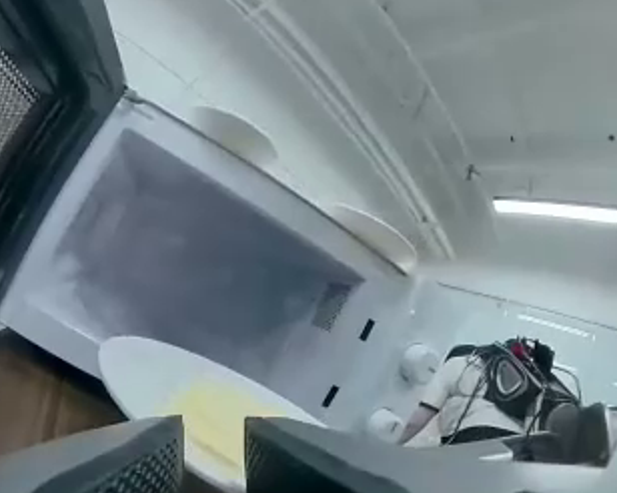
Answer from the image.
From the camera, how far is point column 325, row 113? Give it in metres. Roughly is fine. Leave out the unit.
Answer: 2.9
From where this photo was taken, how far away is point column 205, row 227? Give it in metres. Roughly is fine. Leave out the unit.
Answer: 0.5
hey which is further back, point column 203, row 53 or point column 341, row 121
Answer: point column 341, row 121
